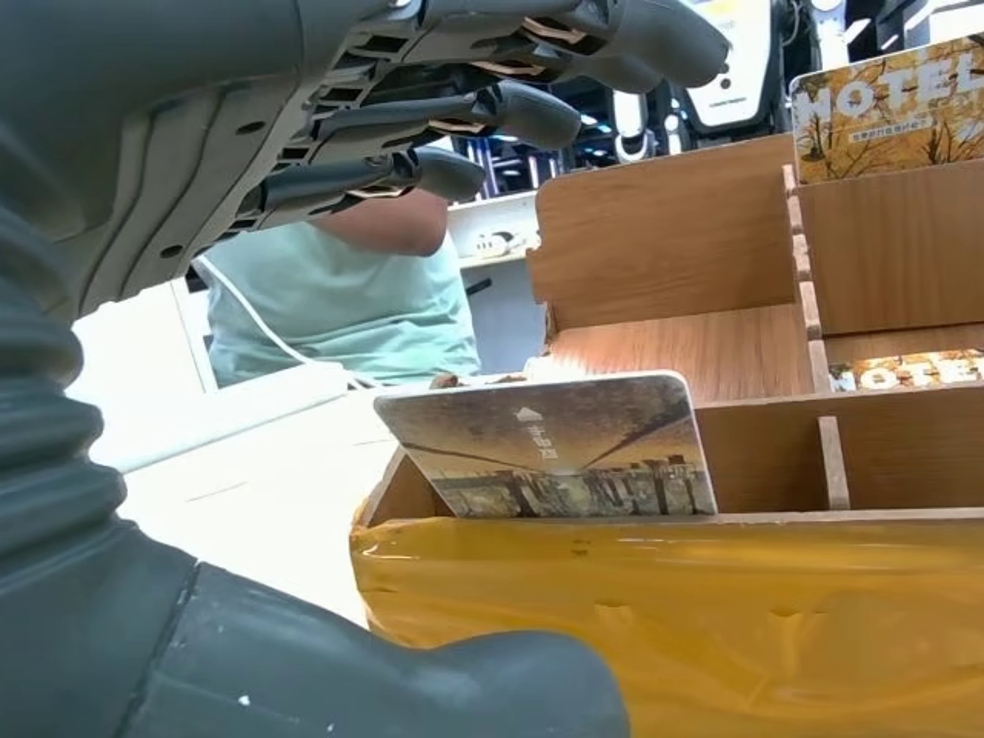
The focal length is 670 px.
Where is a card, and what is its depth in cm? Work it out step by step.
Pixel: (890, 111)
Edges: (888, 55), (906, 167)
Apparent span = sqrt((906 - 888)**2 + (167 - 55)**2) = 113 px
Real span ~ 3.4 cm
Distance from the camera = focal length * real span / apparent span = 670 * 3.4 / 113 = 20.2 cm
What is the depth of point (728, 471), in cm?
14.6
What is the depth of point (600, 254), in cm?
26.2
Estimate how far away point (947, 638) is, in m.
0.111
